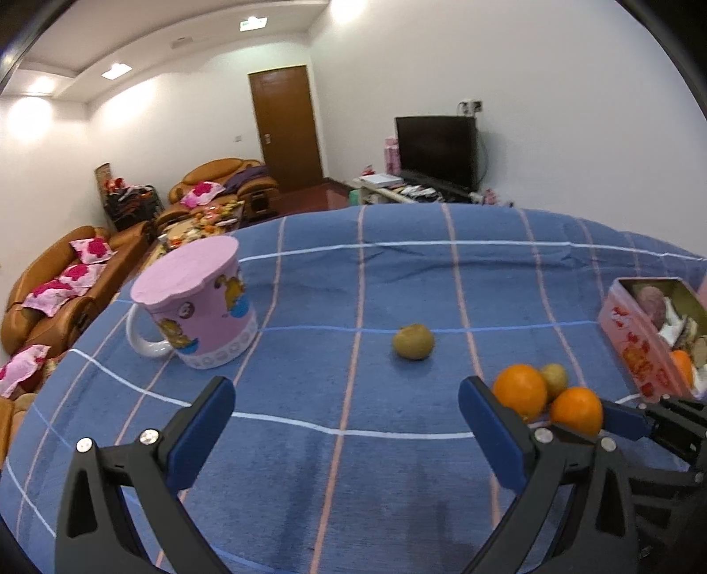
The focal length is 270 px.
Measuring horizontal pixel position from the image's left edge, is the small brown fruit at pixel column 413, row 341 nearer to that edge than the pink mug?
no
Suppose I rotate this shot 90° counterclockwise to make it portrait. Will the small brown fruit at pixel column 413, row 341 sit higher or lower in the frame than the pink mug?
higher
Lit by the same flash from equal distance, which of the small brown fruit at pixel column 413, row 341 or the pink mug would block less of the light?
the small brown fruit
